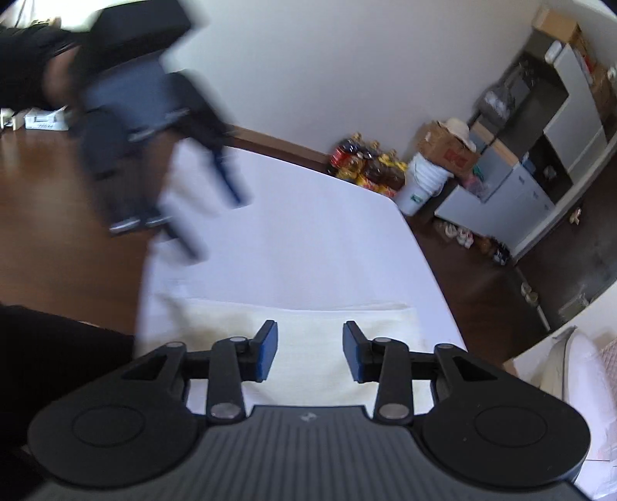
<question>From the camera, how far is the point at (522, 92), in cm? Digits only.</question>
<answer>153</answer>
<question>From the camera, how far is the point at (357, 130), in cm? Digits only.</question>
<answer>174</answer>
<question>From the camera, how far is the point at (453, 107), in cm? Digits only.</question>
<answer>167</answer>
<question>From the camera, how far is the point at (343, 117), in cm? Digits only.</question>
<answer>165</answer>
